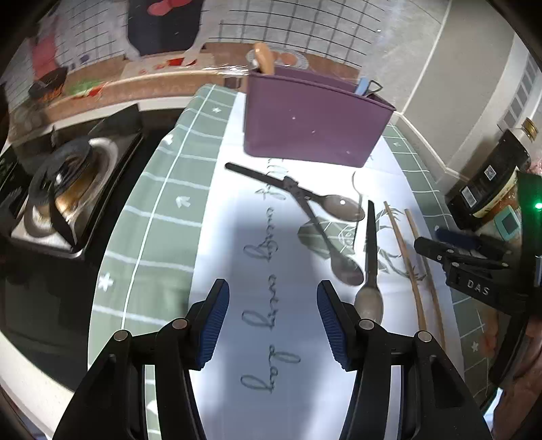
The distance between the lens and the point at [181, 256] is 6.4 inches.
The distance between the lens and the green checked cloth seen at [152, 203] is 7.0 inches.
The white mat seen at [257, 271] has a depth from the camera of 6.8 inches.
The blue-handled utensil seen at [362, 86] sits 9.2 inches from the camera.
